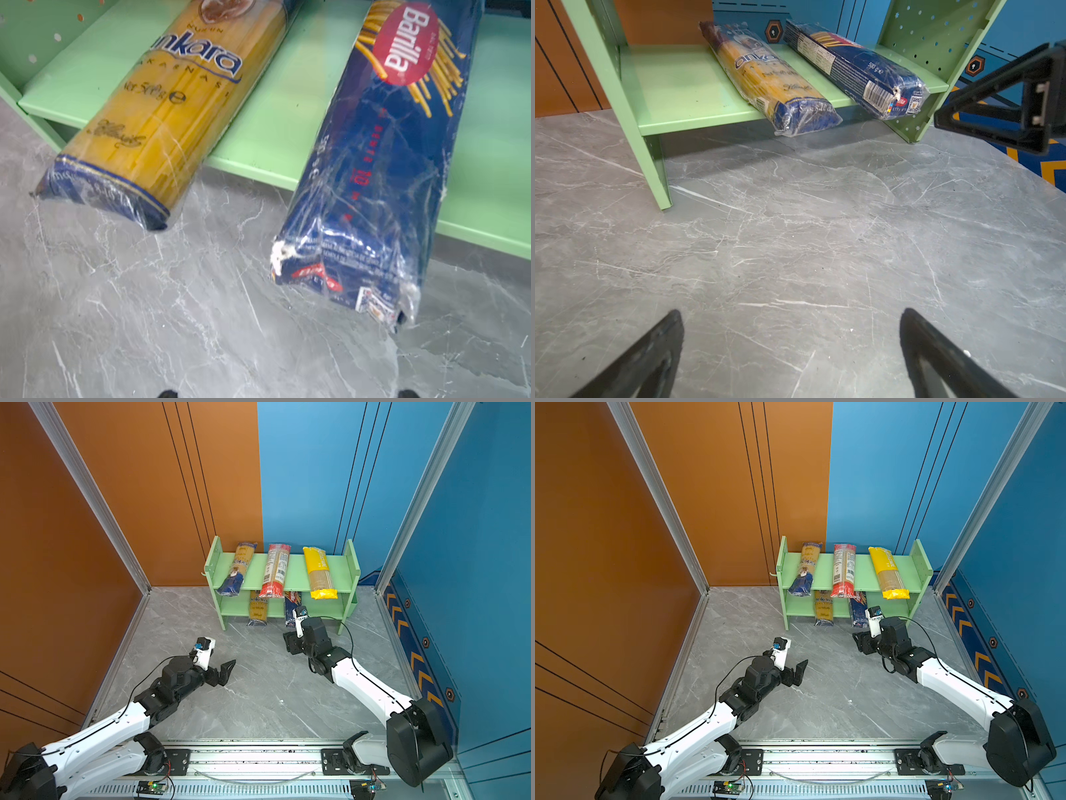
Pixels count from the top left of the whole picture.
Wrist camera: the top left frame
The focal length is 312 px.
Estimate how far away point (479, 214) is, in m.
0.164
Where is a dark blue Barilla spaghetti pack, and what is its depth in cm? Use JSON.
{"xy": [382, 163], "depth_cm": 12.7}
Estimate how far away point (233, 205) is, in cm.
33.8
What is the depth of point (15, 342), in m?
0.287
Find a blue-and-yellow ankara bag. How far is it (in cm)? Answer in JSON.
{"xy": [167, 119], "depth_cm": 17.5}
